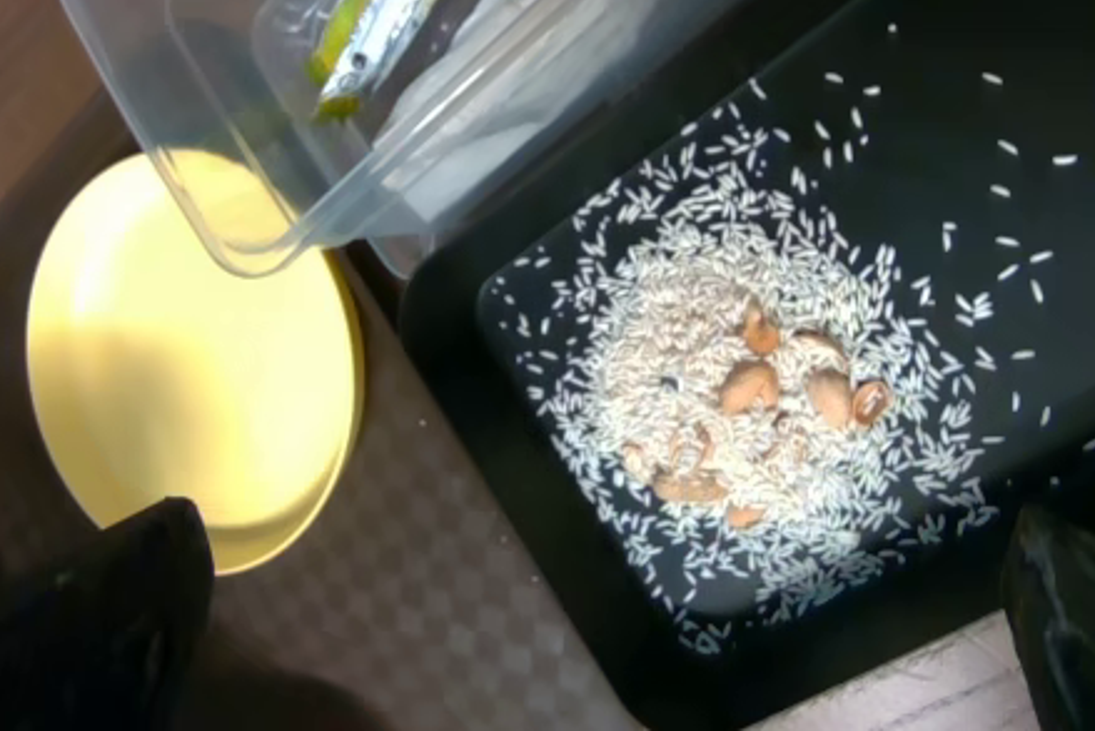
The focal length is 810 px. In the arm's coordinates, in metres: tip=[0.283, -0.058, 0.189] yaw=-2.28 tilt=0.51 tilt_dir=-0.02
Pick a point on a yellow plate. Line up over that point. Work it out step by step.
Yellow plate: at (190, 360)
Going straight down, the gripper lands at: (790, 358)
Offset right in the image ≈ -0.269 m
Offset up in the image ≈ -0.016 m
Image right, in the arm's axes = (cos(yaw), sin(yaw)) = (cos(-2.28), sin(-2.28)) = (-0.651, -0.759)
Image up, in the arm's axes = (-sin(yaw), cos(yaw)) = (0.759, -0.651)
Move = offset right × image right + offset up × image up = -0.269 × (-0.651, -0.759) + (-0.016) × (0.759, -0.651) = (0.163, 0.215) m
Target = tip + move = (0.283, -0.058) + (0.163, 0.215) = (0.446, 0.157) m
Distance to move = √(0.163² + 0.215²) = 0.270 m
Lined up to begin with (within 0.02 m)? 0.270 ≥ 0.02, so no
